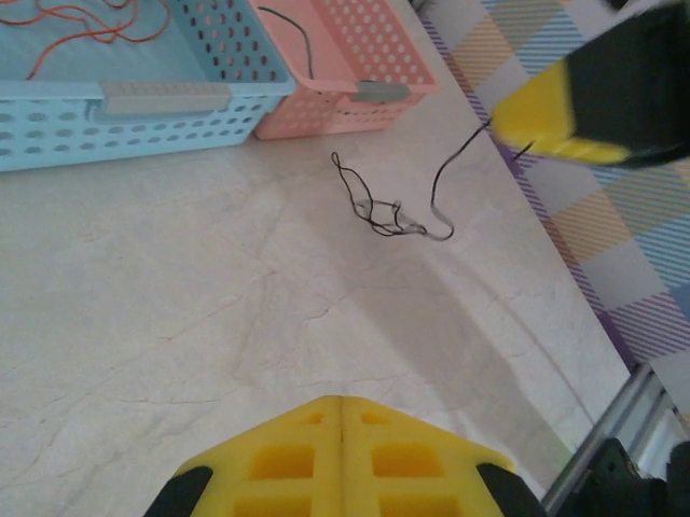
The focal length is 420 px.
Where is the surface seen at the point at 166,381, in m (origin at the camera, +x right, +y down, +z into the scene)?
(-0.105, 0.074, 0.257)

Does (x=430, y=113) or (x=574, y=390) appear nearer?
(x=574, y=390)

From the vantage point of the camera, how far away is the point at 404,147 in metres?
0.520

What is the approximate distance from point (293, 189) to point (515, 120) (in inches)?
8.69

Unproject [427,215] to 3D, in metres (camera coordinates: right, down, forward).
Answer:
(0.101, -0.050, 0.482)

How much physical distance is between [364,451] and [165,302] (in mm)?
240

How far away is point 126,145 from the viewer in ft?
0.939

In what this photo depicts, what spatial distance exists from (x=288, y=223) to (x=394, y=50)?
0.856 ft

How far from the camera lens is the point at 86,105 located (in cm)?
22.9

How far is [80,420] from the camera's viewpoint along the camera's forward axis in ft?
0.737

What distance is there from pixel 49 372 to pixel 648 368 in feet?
2.458

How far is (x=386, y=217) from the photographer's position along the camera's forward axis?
0.441m

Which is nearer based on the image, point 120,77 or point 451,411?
point 120,77

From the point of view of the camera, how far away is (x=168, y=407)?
0.251 meters

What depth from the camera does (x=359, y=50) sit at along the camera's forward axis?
1.668 ft

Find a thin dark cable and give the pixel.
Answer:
[307, 42]

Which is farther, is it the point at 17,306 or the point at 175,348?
the point at 175,348

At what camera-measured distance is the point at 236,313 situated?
0.302m
